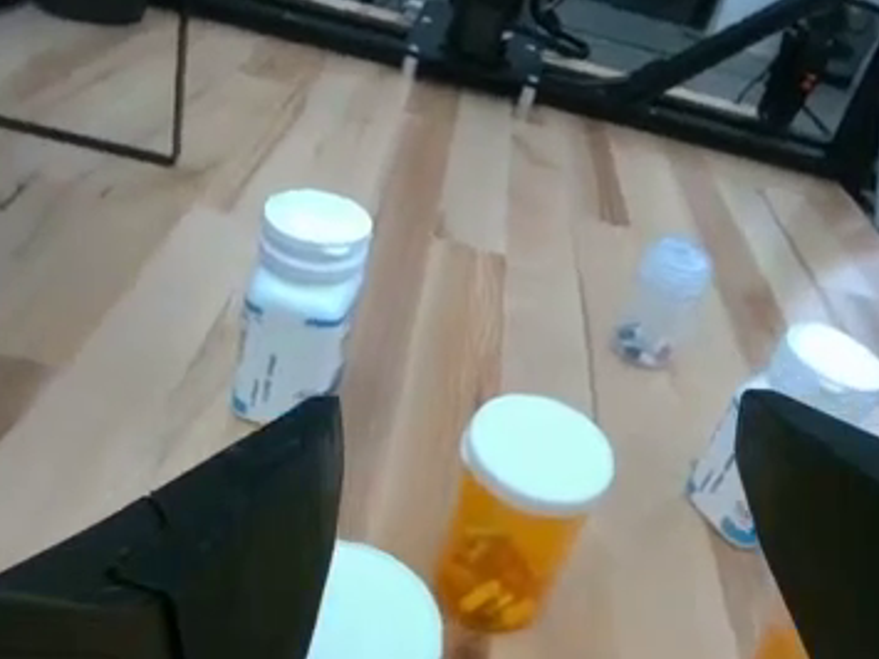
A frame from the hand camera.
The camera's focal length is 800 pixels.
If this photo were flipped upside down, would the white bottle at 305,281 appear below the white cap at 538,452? yes
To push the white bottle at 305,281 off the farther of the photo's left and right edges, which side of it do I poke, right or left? left
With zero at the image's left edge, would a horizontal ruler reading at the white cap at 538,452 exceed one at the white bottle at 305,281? yes
